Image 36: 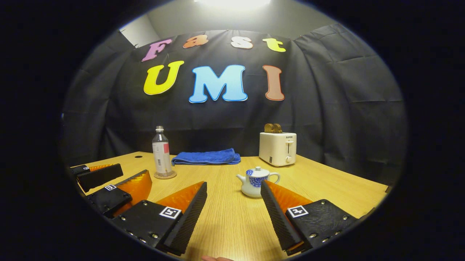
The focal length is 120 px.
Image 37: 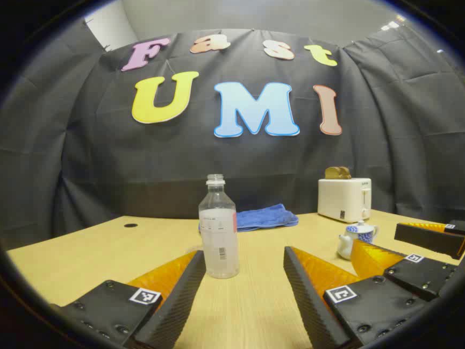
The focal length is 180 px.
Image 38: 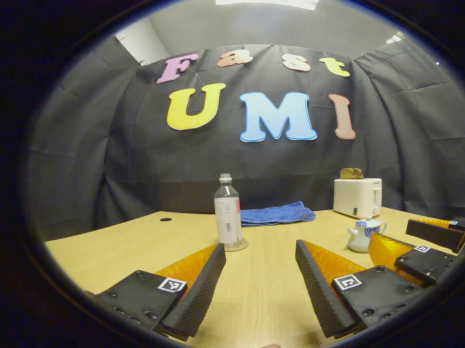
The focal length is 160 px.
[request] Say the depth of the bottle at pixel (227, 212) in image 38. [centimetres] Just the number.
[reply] 36.2
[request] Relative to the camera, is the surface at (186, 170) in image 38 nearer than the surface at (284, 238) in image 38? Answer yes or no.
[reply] no
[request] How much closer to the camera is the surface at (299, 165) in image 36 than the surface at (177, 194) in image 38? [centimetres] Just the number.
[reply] 30.1
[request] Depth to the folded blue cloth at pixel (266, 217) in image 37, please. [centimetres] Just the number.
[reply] 60.9
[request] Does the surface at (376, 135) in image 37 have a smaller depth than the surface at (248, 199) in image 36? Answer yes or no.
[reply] no
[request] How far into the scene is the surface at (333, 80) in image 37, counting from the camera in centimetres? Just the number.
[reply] 74.4
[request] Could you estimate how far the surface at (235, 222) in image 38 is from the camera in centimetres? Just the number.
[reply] 36.7
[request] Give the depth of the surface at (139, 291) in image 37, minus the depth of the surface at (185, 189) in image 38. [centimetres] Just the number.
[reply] -70.0
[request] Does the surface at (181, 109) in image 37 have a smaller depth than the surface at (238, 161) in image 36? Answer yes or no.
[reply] no
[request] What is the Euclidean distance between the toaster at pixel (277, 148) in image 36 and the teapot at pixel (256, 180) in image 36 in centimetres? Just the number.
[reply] 26.9
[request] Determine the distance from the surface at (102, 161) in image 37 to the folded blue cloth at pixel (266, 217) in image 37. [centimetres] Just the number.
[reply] 86.4
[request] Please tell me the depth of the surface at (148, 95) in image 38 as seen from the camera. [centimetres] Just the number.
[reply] 87.5
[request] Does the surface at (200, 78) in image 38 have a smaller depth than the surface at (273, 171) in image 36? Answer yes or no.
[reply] no
